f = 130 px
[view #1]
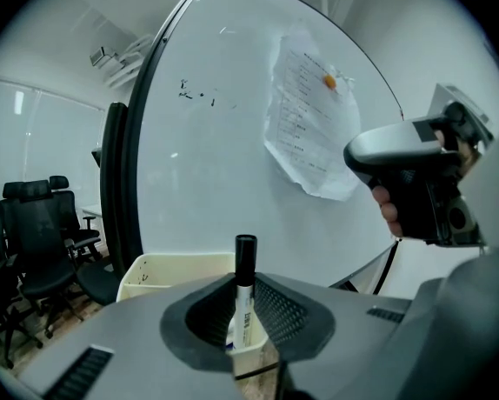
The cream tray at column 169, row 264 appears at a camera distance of 12.6 centimeters.
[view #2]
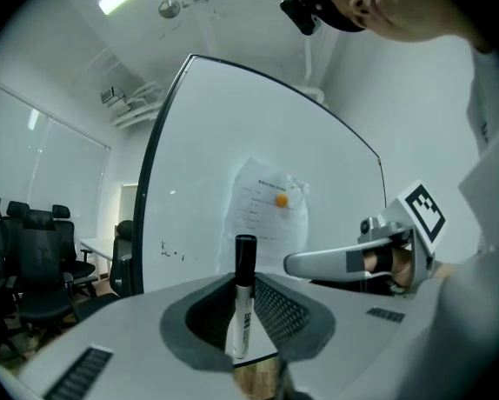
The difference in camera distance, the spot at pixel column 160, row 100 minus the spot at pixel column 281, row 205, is 118.2 centimeters.
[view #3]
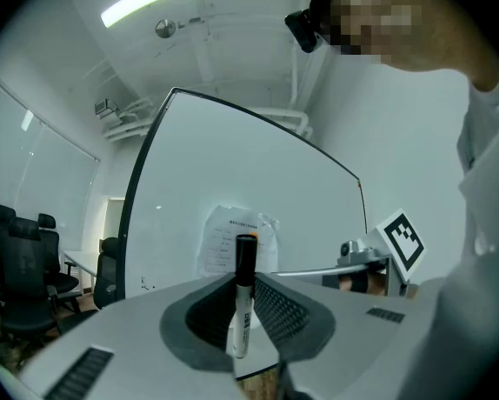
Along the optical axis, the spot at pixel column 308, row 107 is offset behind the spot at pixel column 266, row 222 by 163.8 centimeters.
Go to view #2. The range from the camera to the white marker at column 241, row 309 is 9.5 centimeters.
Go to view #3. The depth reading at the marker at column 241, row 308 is 9.7 centimeters.
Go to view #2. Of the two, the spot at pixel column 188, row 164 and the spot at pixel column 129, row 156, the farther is the spot at pixel column 129, row 156.
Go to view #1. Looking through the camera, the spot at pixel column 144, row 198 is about 11.6 centimeters away.
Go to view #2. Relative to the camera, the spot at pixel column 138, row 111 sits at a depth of 147.4 centimeters.
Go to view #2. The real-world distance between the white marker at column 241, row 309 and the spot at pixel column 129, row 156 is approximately 288.5 centimeters.
